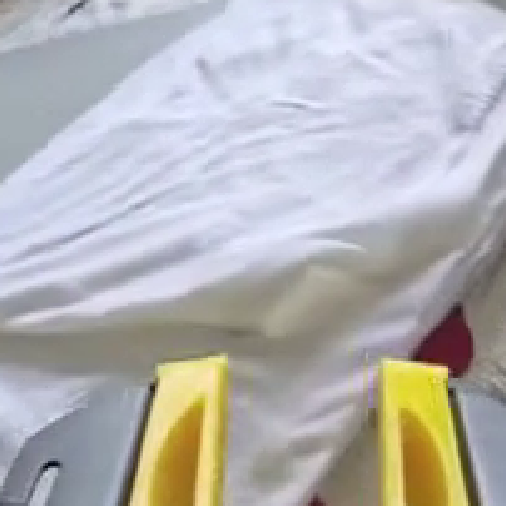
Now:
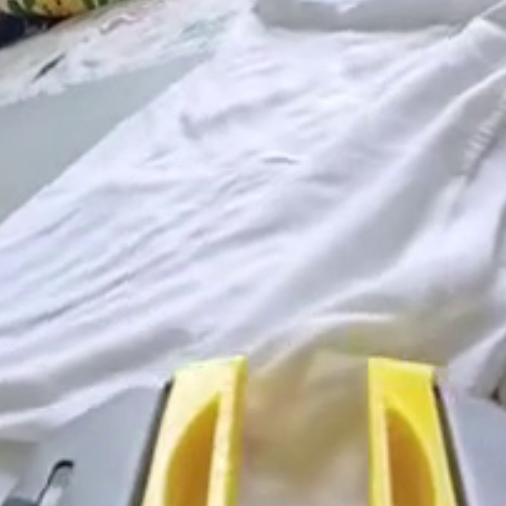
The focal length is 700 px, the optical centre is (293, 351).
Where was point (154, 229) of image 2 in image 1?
[172, 160]
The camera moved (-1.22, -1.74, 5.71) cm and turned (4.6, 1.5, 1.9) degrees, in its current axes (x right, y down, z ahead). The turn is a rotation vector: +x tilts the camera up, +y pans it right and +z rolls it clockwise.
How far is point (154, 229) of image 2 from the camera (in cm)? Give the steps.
Same point in image 1: (172, 160)
Lens distortion: too large to triangulate
Depth by eye ≈ 50.2 cm
